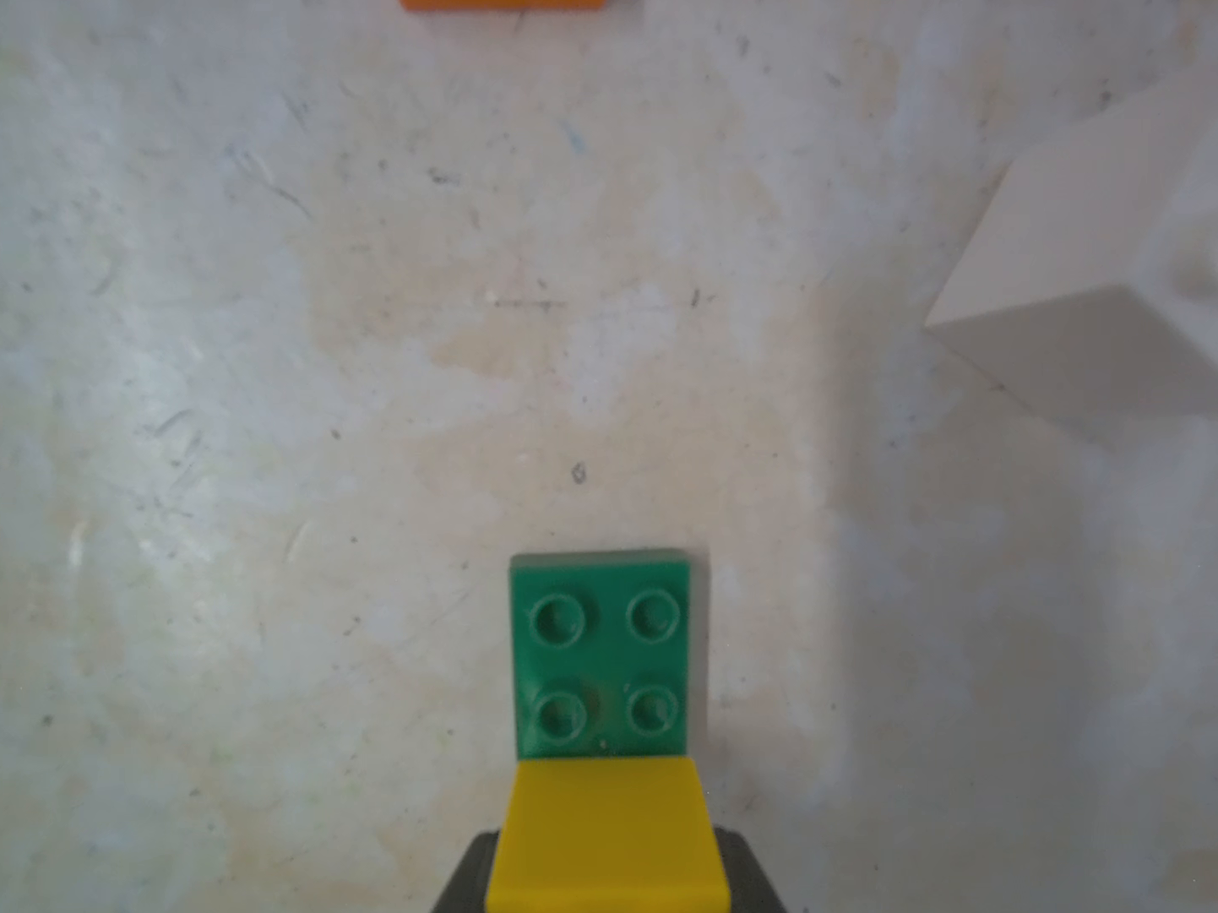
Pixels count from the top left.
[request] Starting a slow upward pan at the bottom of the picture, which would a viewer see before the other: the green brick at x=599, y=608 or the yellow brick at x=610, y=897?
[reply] the yellow brick
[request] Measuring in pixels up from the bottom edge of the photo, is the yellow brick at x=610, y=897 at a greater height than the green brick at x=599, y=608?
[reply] no
